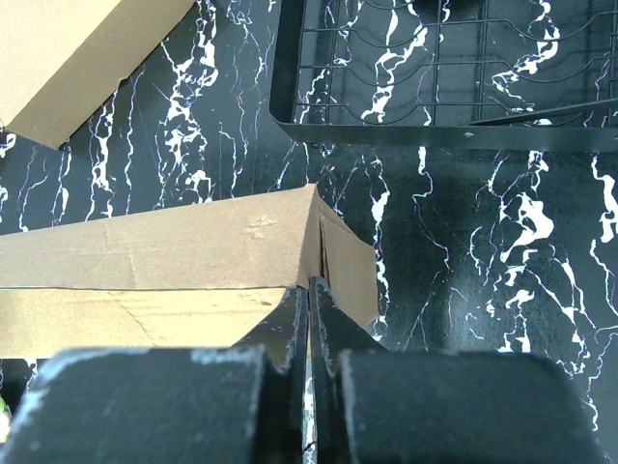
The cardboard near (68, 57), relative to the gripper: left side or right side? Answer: left
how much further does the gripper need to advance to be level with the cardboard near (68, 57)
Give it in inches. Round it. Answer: 12 inches
